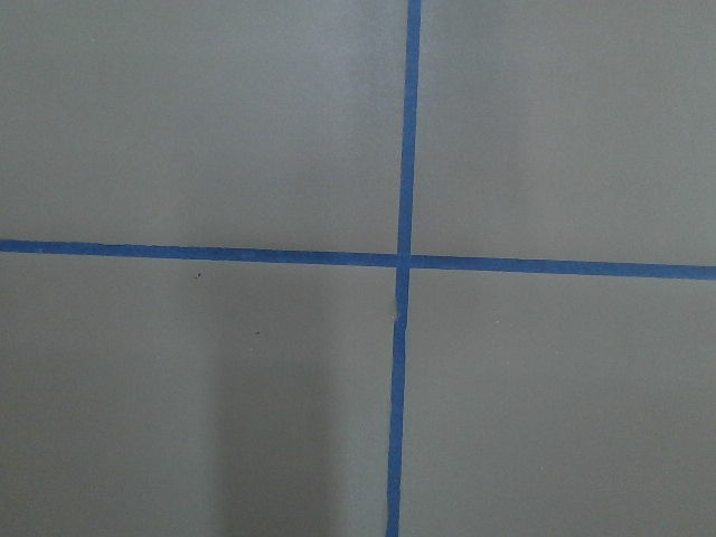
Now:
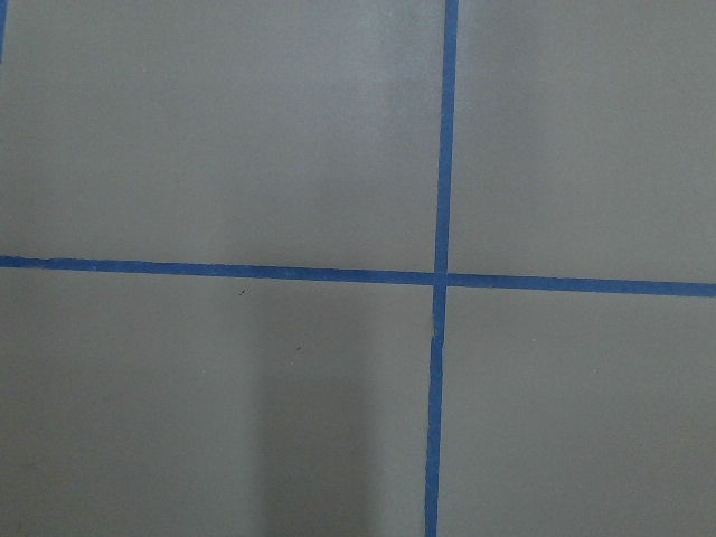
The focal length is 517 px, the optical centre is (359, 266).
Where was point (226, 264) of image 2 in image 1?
[181, 246]
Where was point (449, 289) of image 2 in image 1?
[412, 271]
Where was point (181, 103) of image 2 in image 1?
[133, 76]
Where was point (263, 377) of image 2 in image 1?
[220, 363]
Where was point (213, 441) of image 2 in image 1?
[168, 430]
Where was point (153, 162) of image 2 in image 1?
[103, 138]
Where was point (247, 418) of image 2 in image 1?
[204, 406]
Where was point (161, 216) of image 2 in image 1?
[112, 195]
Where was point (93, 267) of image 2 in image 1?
[38, 249]
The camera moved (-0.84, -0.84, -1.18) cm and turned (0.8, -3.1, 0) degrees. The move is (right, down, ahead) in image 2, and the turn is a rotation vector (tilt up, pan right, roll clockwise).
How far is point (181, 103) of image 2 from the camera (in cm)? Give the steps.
Match in image 1: (133, 76)
Lens distortion: small
Without the rotation = (133, 76) rotated by (-0.8, 3.1, 0) degrees = (167, 88)
Shift in y = 88 - 103 = -15 px
Pixels from centre = 88 - 266 = -178 px
Depth = (focal length * move down - pixels from centre * move ahead) / shift = (517 * (-0.84) - (-178) * (-1.18)) / (-15) = (-434.28 - 210.04) / (-15) = -644.32 / (-15) = 43.0 cm
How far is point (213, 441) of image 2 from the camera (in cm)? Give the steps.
Match in image 1: (168, 430)
Lens distortion: small
Without the rotation = (168, 430) rotated by (-0.8, 3.1, 0) degrees = (198, 435)
Shift in x = 198 - 213 = -15 px
Pixels from centre = 198 - 359 = -161 px
Depth = (focal length * move right - pixels from centre * move ahead) / shift = (517 * (-0.84) - (-161) * (-1.18)) / (-15) = (-434.28 - 189.98) / (-15) = -624.26 / (-15) = 41.6 cm
